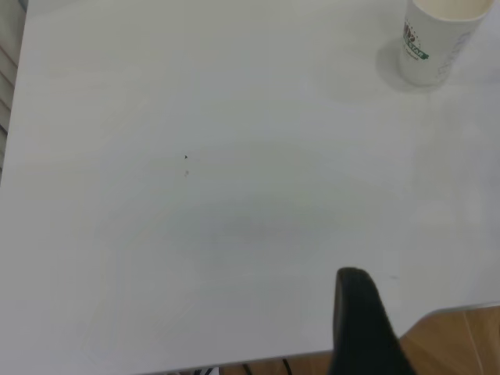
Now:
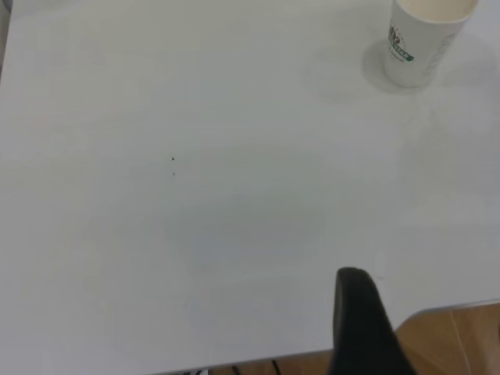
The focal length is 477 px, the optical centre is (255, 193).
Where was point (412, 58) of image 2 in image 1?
[426, 56]
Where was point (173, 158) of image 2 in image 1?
[184, 158]
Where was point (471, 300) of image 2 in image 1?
[484, 301]
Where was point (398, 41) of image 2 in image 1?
[412, 39]
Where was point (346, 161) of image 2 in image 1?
[359, 160]
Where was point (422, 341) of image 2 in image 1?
[434, 342]
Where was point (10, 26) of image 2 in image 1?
[26, 24]
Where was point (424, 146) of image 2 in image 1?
[438, 146]
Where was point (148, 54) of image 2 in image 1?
[161, 52]
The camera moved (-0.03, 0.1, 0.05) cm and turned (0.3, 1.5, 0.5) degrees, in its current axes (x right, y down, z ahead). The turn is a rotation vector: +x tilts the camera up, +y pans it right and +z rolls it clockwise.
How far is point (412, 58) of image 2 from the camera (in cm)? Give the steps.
In image 1: (426, 56)
Lens distortion: small
With the camera's turn undone = (426, 56) rotated by (-0.3, -1.5, -0.5) degrees = (411, 58)
Shift in x = 411 − 412 = -1 px, too small to triangulate
Estimated depth ≈ 52.9 cm
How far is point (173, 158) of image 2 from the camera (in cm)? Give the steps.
In image 1: (184, 158)
Lens distortion: small
With the camera's turn undone = (184, 158) rotated by (-0.3, -1.5, -0.5) degrees = (171, 161)
Shift in y = 161 − 158 = 3 px, too small to triangulate
Estimated depth ≈ 55.3 cm
